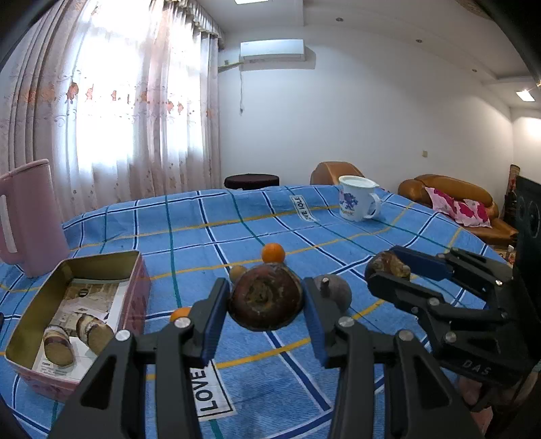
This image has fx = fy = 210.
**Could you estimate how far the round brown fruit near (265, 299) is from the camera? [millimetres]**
It's 102 millimetres away.

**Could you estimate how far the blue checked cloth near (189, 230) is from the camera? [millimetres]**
It's 406 millimetres away.

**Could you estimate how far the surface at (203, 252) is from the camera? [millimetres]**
It's 332 millimetres away.

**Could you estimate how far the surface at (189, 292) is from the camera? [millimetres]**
It's 236 millimetres away.

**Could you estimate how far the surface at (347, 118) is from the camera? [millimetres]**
It's 2159 millimetres away.

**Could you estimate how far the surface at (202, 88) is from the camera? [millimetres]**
It's 1813 millimetres away.

